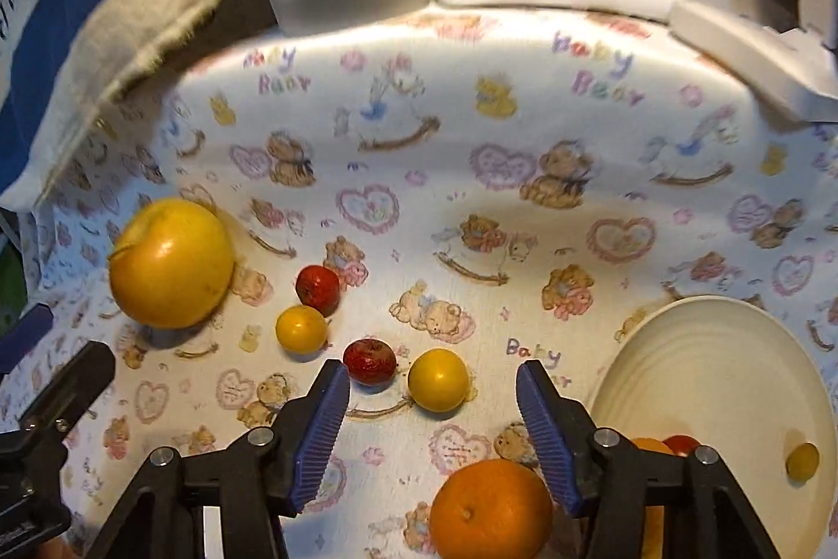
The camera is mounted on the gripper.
Planning a pinch grasp: is the red fruit at (370, 361) narrower than the 0.4 inches finger gap? True or false? false
Width across the small yellow fruit at (438, 380), please. Tell me briefly. Approximately 1.2 inches.
Next, the distance between the orange at (490, 517) and the small yellow fruit at (438, 380). Tell me briefly. I'd say 2.6 inches.
